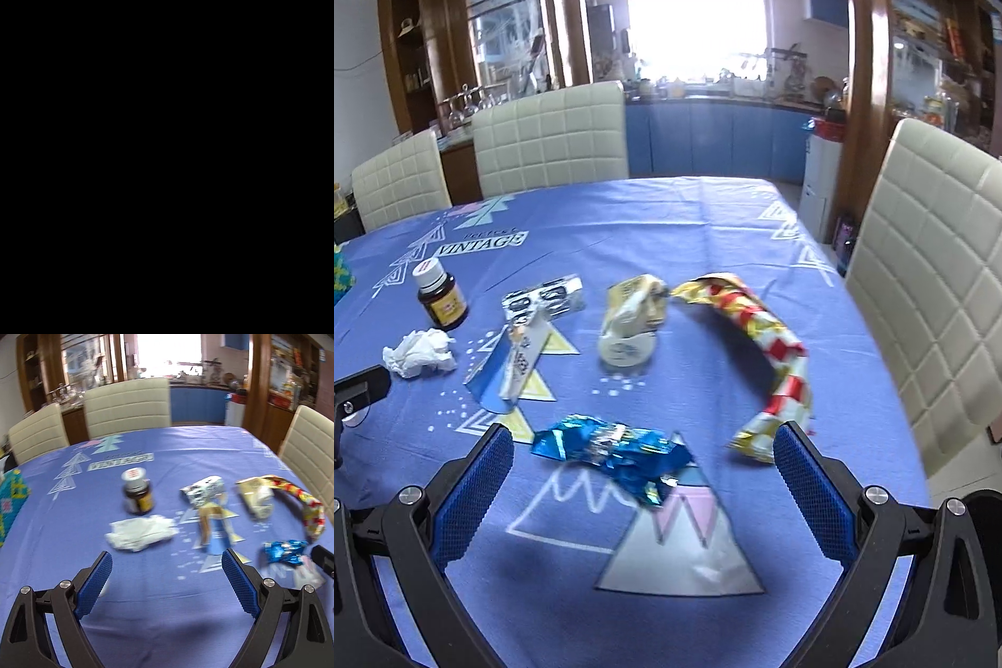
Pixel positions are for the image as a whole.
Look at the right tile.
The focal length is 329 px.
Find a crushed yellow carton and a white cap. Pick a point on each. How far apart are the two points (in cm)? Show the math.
Crushed yellow carton: pixel (636, 322), depth ~ 22.4 cm
White cap: pixel (429, 274), depth ~ 25.6 cm
Difference across the image ~ 20.1 cm
Depth difference = 25.6 - 22.4 = 3.2 cm
Straight-line distance = sqrt(difference across the image**2 + depth difference**2) = sqrt(20.1**2 + 3.2**2) = 20.4 cm
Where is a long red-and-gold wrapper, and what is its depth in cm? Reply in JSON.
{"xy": [792, 367], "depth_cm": 16.5}
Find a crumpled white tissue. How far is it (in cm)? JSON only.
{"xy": [419, 353], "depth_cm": 22.9}
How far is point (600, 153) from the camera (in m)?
0.649
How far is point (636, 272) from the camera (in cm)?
33.0
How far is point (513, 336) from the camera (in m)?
0.260
